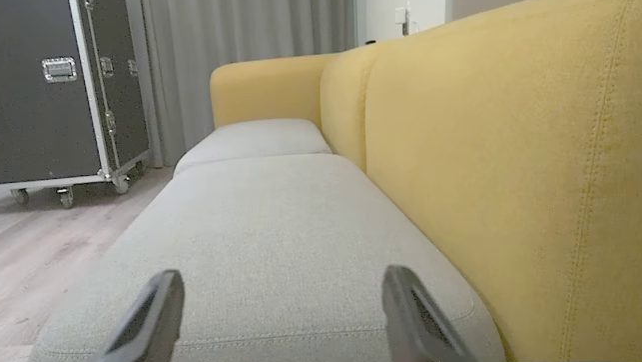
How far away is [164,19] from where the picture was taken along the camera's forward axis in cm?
337.5

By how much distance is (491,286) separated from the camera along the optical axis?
2.041 feet

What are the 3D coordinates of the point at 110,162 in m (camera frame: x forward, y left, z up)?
(2.478, 1.083, 0.098)

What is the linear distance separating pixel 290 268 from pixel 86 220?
6.320 ft

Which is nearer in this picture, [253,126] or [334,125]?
[334,125]

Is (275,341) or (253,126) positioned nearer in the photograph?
(275,341)

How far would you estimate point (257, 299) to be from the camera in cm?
56.1

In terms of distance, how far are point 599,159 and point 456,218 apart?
278mm

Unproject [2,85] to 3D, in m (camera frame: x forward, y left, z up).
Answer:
(2.311, 1.538, 0.467)

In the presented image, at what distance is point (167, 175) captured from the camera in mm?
3185

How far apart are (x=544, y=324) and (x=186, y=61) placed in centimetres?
327.1

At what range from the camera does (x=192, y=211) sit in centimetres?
90.2

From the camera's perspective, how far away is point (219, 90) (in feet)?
8.950

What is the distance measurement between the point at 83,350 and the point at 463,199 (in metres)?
0.534

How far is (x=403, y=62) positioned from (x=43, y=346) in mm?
920

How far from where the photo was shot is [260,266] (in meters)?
0.632

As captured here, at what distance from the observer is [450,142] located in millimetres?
780

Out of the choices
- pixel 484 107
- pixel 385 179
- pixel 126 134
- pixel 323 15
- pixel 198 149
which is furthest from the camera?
pixel 323 15

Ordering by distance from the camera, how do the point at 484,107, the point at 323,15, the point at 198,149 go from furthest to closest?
the point at 323,15
the point at 198,149
the point at 484,107

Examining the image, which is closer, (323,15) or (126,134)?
(126,134)

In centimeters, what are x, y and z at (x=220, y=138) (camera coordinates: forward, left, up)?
(210.1, 43.0, 17.9)

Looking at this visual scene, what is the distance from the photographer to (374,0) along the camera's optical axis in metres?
2.806

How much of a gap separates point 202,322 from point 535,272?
0.368 meters
